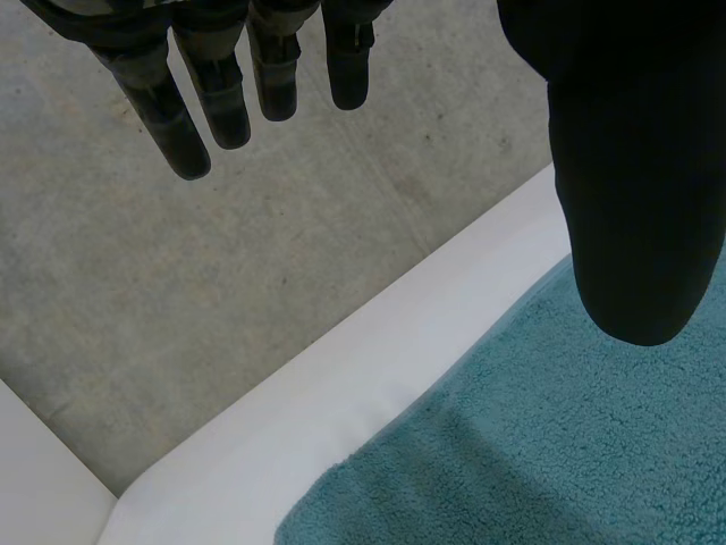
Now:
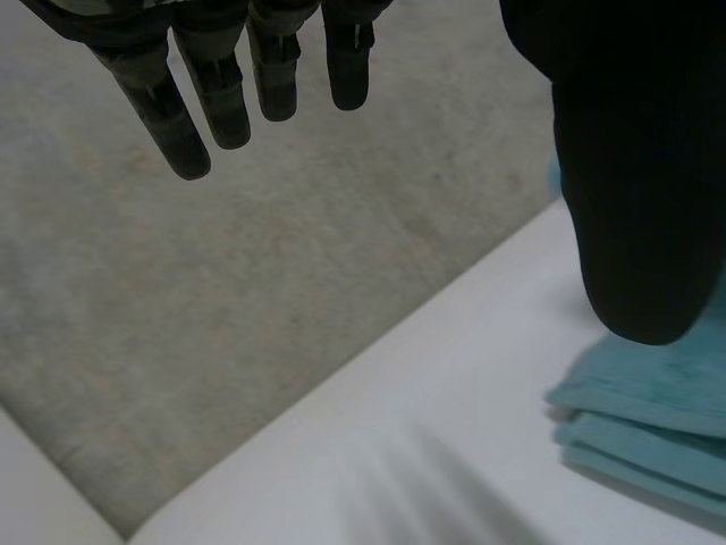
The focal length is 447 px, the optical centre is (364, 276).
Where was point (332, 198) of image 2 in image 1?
[323, 157]
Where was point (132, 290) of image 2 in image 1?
[119, 247]
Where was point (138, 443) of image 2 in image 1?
[129, 401]
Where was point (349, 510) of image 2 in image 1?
[339, 449]
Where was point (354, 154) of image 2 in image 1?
[344, 113]
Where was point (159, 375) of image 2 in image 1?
[148, 333]
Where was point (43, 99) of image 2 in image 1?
[22, 47]
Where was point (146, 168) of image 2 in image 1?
[132, 123]
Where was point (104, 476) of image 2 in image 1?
[95, 433]
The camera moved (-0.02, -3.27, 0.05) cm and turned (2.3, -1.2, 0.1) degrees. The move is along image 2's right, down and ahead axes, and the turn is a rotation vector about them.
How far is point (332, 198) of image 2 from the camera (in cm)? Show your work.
Same point in image 1: (323, 157)
Lens distortion: small
With the camera's turn undone = (323, 157) rotated by (-2.3, 1.2, -0.1) degrees = (333, 176)
Shift in y = 176 − 198 = -22 px
Pixels from centre = 176 − 276 = -100 px
Depth = (focal length × move down − pixels from centre × move ahead) ÷ shift = (447 × (-3.27) − (-100) × 0.05) ÷ (-22) = (-1461.69 − (-5)) ÷ (-22) = -1456.69 ÷ (-22) = 66.2 cm
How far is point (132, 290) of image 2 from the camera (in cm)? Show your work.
Same point in image 1: (119, 247)
Lens distortion: small
With the camera's turn undone = (119, 247) rotated by (-2.3, 1.2, -0.1) degrees = (131, 266)
Shift in y = 266 − 290 = -24 px
Pixels from centre = 266 − 276 = -10 px
Depth = (focal length × move down − pixels from centre × move ahead) ÷ shift = (447 × (-3.27) − (-10) × 0.05) ÷ (-24) = (-1461.69 − (-0.5)) ÷ (-24) = -1461.19 ÷ (-24) = 60.9 cm
